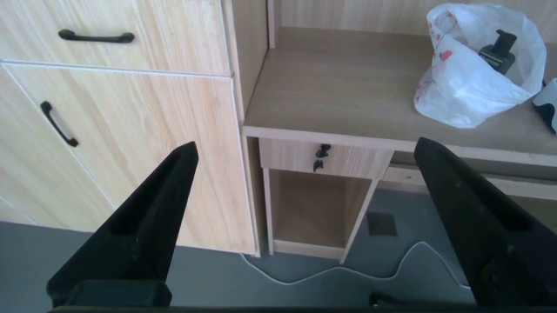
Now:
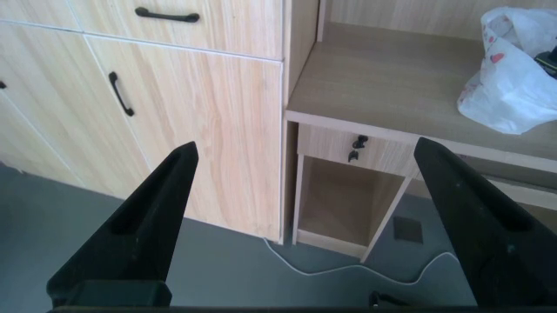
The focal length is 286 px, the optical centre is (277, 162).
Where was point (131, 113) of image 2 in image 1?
[75, 143]
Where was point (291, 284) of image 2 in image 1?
[272, 297]
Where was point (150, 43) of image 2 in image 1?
[84, 68]
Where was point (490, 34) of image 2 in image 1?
[437, 32]
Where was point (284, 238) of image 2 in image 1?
[260, 250]
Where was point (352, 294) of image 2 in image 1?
[335, 297]
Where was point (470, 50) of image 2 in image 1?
[420, 46]
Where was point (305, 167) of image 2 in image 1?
[272, 179]
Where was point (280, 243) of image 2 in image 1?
[257, 255]
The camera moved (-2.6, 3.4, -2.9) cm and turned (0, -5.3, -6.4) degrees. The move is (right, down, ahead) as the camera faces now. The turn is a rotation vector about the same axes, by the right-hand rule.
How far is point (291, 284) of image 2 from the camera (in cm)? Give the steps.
Same point in image 1: (272, 297)
Lens distortion: small
Without the rotation = (272, 297) rotated by (0, 5.3, 6.4) degrees = (283, 297)
Shift in y = 297 - 284 = 13 px
Pixels from centre = 297 - 162 = 135 px
Depth = (focal length × move down - pixels from centre × move ahead) / shift = (286 × 3.4 - 135 × (-2.9)) / 13 = (972.4 - (-391.5)) / 13 = 1363.9 / 13 = 104.9 cm
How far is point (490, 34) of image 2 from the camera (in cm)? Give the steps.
Same point in image 1: (437, 32)
Lens distortion: small
Without the rotation = (437, 32) rotated by (0, 5.3, 6.4) degrees = (488, 45)
Shift in y = 45 - 34 = 11 px
Pixels from centre = 45 - 162 = -117 px
Depth = (focal length × move down - pixels from centre × move ahead) / shift = (286 × 3.4 - (-117) × (-2.9)) / 11 = (972.4 - 339.3) / 11 = 633.1 / 11 = 57.6 cm
